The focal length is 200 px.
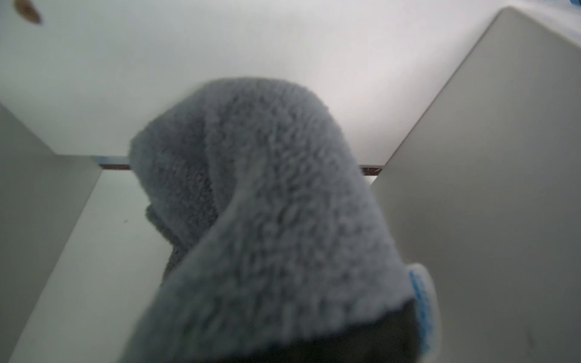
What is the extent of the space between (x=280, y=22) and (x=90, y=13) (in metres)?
0.056

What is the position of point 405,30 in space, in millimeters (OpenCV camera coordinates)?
(39, -48, 69)

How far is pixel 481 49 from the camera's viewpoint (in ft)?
0.239

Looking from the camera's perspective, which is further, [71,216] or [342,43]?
[71,216]

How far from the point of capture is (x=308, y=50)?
7.3 cm

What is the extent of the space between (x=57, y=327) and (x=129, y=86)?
0.113 metres

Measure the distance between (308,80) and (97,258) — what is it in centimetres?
13.5

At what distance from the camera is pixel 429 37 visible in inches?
2.81

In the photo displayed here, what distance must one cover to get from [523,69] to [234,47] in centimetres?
9.2

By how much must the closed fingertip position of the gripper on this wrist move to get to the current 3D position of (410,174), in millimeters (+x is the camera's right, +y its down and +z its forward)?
(61, -53, 8)

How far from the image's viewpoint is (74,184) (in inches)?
4.21

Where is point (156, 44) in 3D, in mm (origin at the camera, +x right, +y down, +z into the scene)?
(-45, -43, 69)

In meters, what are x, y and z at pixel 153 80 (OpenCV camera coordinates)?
(-0.052, -0.036, 0.077)

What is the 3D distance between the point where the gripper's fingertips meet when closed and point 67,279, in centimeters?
11.3

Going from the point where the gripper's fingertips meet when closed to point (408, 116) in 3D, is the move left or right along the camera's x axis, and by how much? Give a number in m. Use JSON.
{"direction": "right", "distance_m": 0.057}

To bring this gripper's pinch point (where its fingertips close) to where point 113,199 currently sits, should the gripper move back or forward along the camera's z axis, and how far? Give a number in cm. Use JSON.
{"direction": "forward", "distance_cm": 2.2}

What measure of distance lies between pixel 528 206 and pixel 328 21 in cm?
8.4

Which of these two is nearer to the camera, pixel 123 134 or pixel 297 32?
pixel 297 32

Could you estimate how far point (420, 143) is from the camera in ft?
0.323

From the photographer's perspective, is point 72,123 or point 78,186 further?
point 78,186

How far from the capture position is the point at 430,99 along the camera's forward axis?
0.298 ft

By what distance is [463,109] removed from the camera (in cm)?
7.8

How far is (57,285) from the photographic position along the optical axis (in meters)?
0.101

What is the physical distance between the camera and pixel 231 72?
77 mm

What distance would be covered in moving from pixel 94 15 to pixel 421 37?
10.5 centimetres
